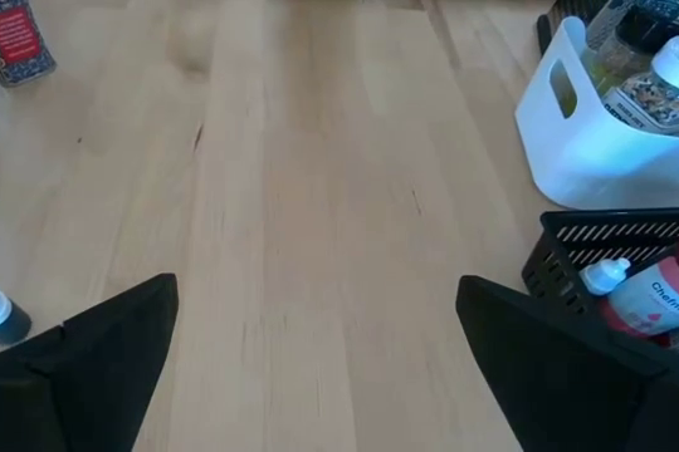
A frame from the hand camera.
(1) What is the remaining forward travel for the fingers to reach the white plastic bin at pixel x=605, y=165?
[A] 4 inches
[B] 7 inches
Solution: [B]
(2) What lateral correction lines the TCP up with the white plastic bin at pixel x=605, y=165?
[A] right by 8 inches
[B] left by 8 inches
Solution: [A]
